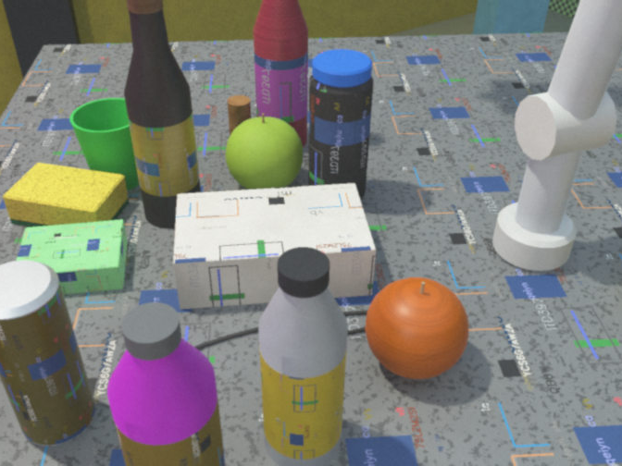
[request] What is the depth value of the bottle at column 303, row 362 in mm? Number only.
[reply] 396
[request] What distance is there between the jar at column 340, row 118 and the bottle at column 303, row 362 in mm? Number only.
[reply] 308
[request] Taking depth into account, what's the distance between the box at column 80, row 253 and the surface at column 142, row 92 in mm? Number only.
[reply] 154
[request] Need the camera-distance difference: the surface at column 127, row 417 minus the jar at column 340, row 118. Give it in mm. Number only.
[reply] -279
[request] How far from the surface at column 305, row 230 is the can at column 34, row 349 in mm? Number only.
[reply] 253
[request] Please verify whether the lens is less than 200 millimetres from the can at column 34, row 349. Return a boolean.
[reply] false
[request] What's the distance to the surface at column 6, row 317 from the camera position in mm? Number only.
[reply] 396
